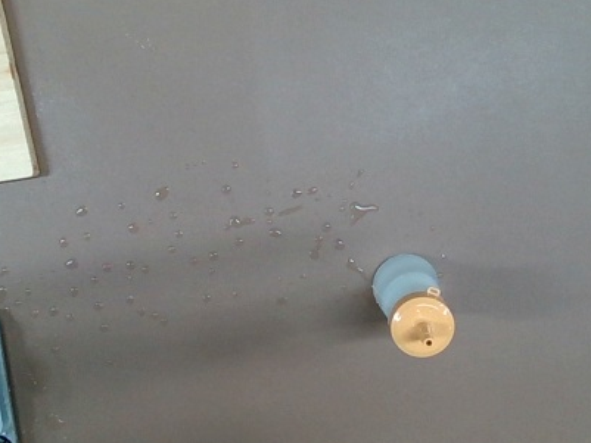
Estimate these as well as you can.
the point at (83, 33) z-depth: 625 mm.
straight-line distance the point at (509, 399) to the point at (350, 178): 310 mm.
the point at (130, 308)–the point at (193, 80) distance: 266 mm.
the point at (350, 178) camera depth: 618 mm.
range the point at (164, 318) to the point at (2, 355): 194 mm.
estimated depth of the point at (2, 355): 654 mm.
